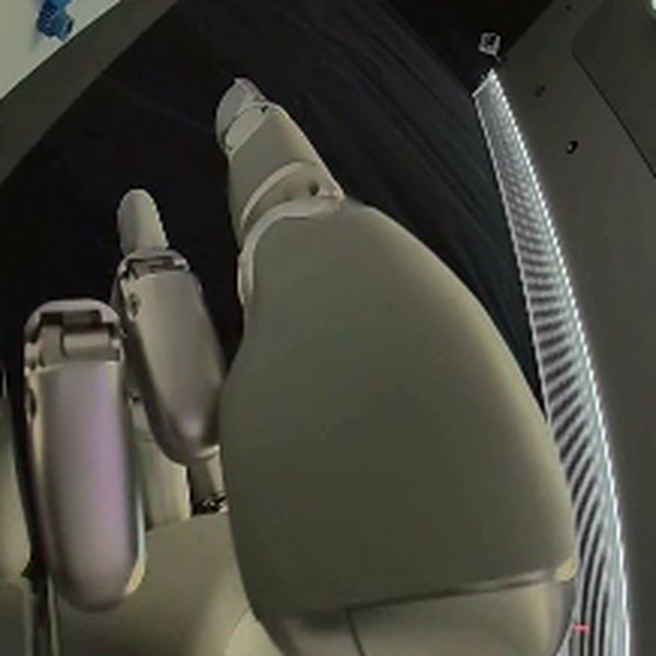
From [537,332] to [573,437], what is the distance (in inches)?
15.62

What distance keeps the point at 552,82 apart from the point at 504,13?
0.573 meters

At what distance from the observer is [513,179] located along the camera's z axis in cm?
197.0

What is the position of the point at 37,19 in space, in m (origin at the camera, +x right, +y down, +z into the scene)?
(-0.190, -0.166, 0.191)

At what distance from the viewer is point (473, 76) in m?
2.391

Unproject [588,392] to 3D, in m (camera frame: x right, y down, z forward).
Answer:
(0.929, 0.199, 1.310)

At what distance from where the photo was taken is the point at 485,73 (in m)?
2.388

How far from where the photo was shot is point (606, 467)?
115.3 cm

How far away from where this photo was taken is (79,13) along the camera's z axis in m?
0.244

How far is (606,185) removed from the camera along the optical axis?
154.1 centimetres

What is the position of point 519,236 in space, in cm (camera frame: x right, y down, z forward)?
(90.8, -32.3, 180.6)

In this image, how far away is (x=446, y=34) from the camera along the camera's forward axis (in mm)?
2249

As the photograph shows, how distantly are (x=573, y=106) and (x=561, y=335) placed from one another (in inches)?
41.42

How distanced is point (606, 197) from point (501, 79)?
3.782ft

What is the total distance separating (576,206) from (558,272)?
28.2cm

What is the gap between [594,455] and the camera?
1.204 meters

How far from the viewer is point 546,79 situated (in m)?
2.023
